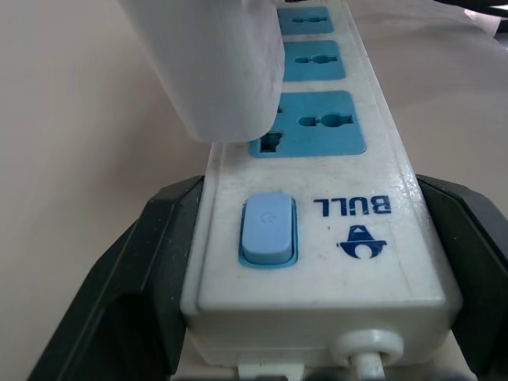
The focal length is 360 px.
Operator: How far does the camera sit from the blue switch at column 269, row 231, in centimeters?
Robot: 7.9 centimeters.
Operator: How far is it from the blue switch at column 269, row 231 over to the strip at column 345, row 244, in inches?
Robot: About 0.7 inches.
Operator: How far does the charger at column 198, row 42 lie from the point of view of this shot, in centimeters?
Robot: The depth is 7.0 centimeters.
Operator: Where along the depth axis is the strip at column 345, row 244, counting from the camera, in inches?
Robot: It's 3.1 inches away.
